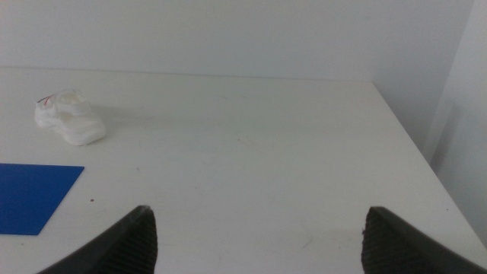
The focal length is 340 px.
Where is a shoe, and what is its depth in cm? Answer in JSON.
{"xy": [70, 121], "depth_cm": 43.8}
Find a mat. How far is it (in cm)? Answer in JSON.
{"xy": [34, 199], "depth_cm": 34.3}
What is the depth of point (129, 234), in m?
0.093
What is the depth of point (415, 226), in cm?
33.2
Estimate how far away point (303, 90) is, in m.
0.599
